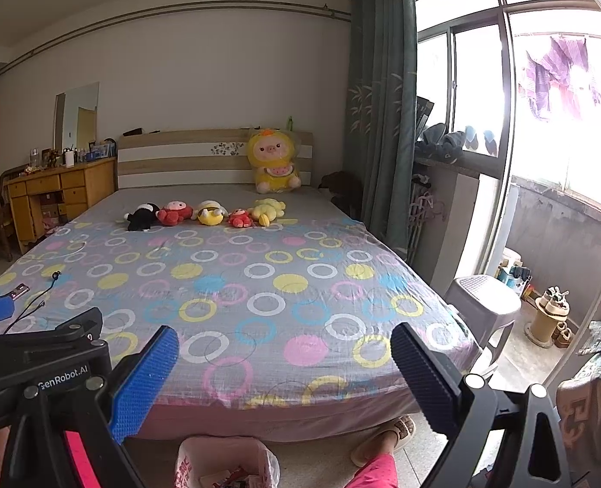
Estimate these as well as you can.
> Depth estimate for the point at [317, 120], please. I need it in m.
2.23
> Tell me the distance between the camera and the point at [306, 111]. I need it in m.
2.18
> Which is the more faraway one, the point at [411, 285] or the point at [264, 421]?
point at [411, 285]
